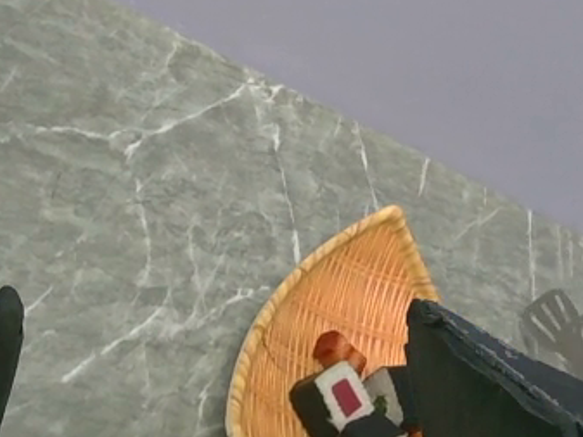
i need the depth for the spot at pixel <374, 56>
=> 62.0 cm
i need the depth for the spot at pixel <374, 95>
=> 65.3 cm
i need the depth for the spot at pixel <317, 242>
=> 53.7 cm
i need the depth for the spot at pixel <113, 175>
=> 45.5 cm
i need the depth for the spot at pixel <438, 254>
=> 62.1 cm
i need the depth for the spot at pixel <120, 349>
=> 38.6 cm
